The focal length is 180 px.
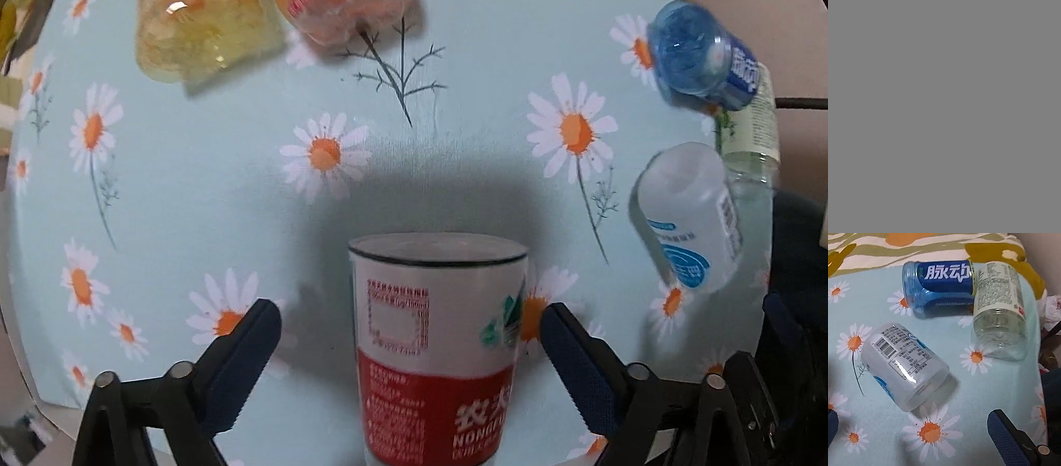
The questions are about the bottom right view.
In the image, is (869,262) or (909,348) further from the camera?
(869,262)

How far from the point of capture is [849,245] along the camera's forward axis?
617 millimetres

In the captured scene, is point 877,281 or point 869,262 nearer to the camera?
point 877,281

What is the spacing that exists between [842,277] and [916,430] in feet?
1.004

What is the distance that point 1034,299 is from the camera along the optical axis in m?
0.214

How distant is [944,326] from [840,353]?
147 millimetres

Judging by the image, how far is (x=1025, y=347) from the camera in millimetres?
190

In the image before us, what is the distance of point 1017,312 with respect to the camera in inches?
6.66

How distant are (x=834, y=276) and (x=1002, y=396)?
659 millimetres

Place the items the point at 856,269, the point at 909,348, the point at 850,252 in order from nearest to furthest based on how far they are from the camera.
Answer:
1. the point at 909,348
2. the point at 856,269
3. the point at 850,252

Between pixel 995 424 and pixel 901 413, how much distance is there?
116 millimetres

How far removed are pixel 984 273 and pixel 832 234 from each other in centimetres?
110.3

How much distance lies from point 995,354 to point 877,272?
24.3cm

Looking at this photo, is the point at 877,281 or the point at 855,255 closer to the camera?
the point at 877,281

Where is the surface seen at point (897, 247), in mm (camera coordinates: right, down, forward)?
(-172, -419, 622)

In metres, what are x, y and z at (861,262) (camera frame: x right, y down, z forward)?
(-0.287, -0.328, 0.551)

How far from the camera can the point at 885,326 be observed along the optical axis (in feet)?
0.546

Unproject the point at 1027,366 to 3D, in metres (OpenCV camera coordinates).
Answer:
(0.092, 0.017, 0.182)

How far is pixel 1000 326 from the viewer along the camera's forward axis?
177mm

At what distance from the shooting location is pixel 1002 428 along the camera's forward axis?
0.309 ft

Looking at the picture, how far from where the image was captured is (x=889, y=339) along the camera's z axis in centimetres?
15.8

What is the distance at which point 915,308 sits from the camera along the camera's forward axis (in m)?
0.226

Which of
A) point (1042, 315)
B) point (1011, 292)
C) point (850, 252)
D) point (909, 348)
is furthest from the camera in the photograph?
point (850, 252)
